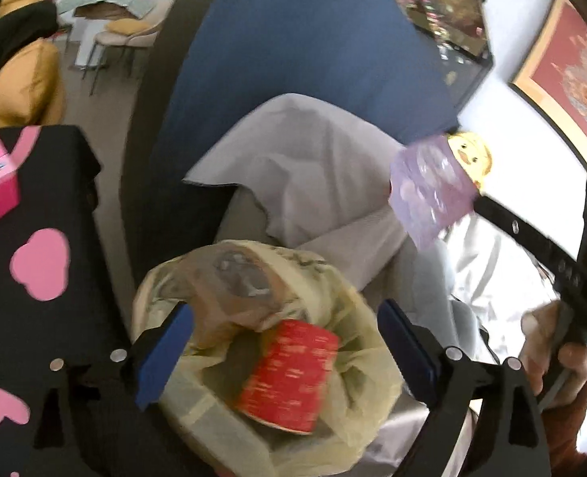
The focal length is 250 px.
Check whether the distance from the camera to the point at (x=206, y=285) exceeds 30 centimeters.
No
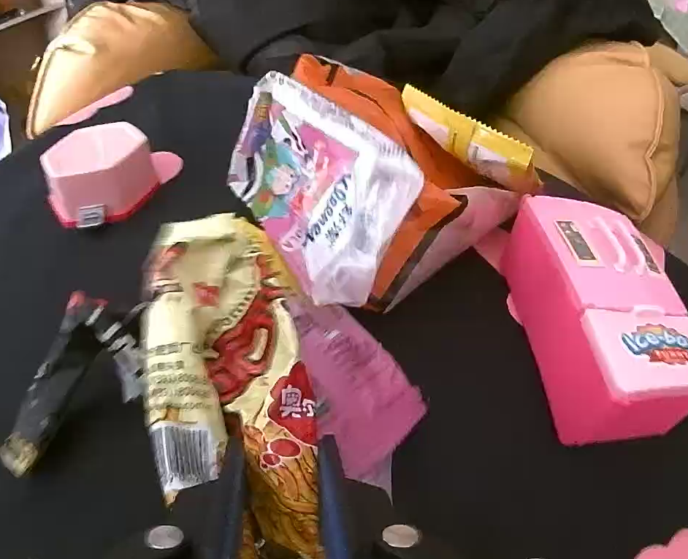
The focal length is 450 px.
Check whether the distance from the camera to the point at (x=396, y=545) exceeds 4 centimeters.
Yes
